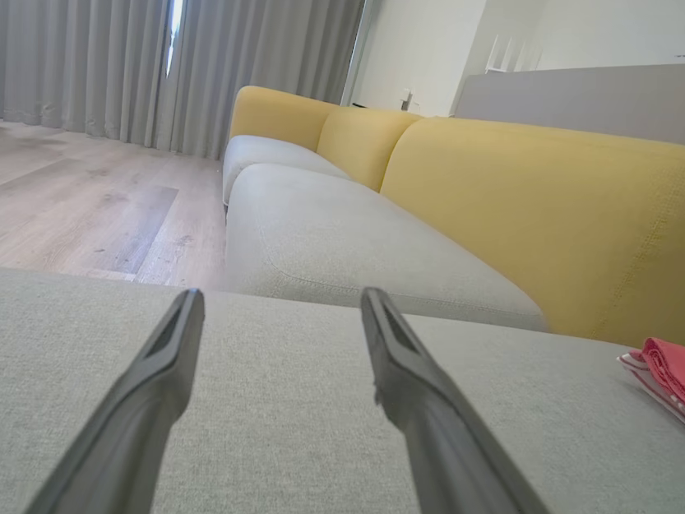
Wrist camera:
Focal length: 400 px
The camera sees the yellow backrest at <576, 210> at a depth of 85 centimeters.
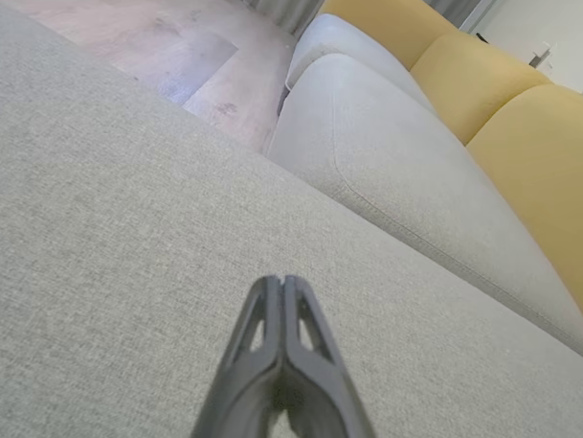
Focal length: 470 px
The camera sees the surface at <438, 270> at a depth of 45 centimeters.
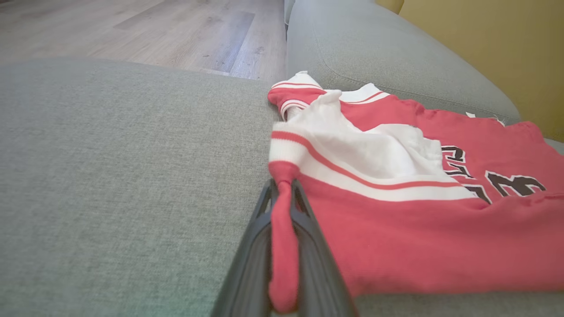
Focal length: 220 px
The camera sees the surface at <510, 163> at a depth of 21 centimeters.
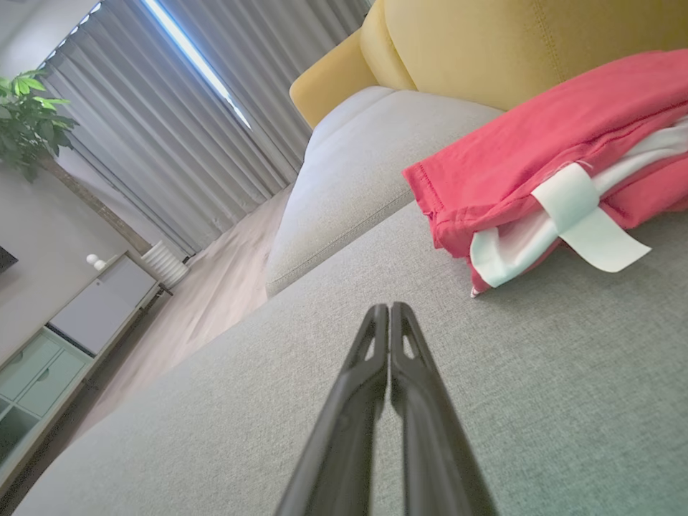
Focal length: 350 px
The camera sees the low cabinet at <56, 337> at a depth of 212 centimeters.
